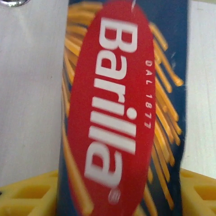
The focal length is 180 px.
Determine the distance from the surface at 72,109 to the surface at 192,149. Measure in inches. 4
In this picture, how far from the camera is the shelf near 15,90? Measure in inches. 5
distance camera the surface at 192,149
Measure in inches. 5
